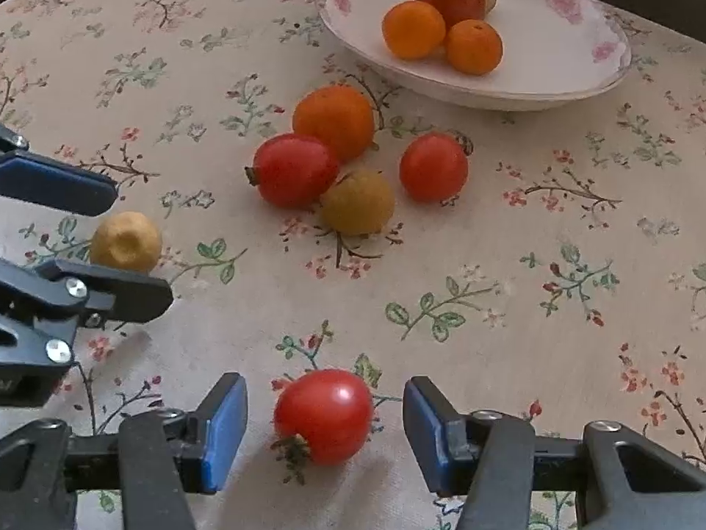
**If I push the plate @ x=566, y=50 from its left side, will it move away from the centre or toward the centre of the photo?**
away from the centre

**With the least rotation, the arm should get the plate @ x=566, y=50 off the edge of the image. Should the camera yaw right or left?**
left

